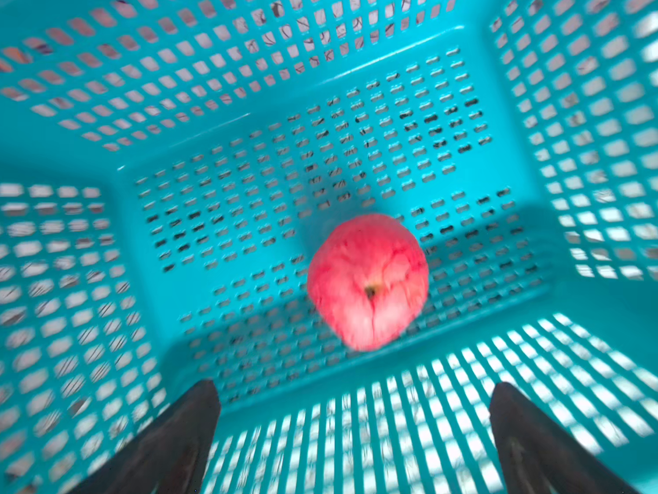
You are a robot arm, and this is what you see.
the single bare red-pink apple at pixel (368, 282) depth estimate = 144 mm
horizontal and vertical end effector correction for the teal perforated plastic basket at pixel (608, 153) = 131 mm right, then 52 mm up
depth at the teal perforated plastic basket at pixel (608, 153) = 152 mm
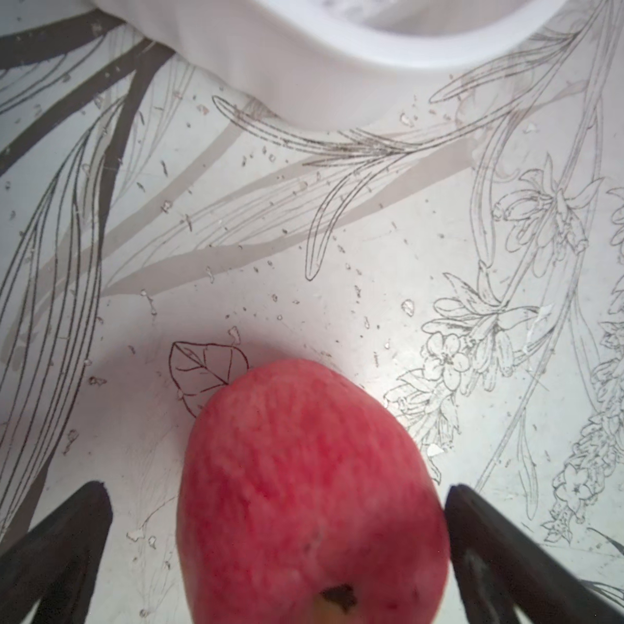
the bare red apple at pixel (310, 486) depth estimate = 73 mm
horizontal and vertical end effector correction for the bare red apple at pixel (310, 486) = 6 mm right, then 23 mm up
